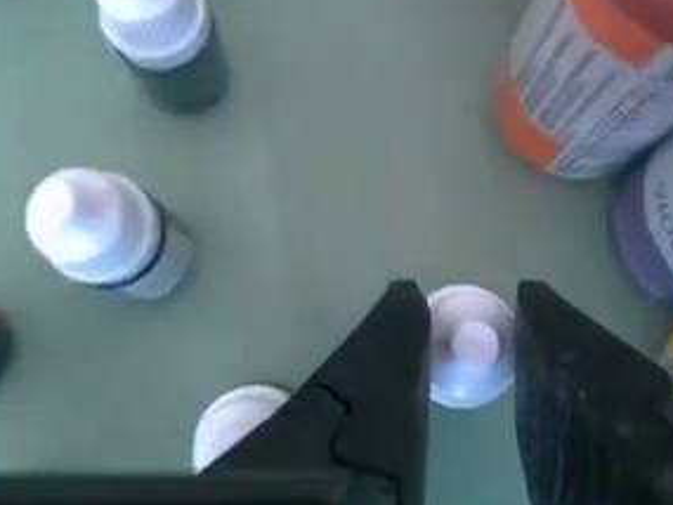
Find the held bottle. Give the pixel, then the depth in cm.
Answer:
[468, 364], 10.1 cm

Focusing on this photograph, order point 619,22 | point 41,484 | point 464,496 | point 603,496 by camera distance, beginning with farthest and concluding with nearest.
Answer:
point 464,496 > point 619,22 > point 603,496 > point 41,484

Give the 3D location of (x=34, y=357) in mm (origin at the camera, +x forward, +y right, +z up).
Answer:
(155, -58, -20)

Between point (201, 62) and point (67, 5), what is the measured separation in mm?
45

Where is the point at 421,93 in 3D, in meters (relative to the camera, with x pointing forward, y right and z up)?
(0.161, 0.018, 0.034)

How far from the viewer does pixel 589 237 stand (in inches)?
6.14

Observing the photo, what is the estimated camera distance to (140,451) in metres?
0.151

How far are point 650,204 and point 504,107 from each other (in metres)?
0.036

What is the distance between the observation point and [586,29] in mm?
102

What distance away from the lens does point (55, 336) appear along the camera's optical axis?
155 millimetres

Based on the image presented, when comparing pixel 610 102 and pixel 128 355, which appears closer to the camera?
pixel 610 102

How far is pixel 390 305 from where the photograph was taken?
95 mm

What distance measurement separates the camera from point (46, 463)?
0.497ft

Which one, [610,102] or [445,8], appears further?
[445,8]

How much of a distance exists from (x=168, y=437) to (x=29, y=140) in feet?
0.220

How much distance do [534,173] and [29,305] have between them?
0.346ft

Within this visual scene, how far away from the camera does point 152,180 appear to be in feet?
0.524

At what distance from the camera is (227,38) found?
0.538 feet
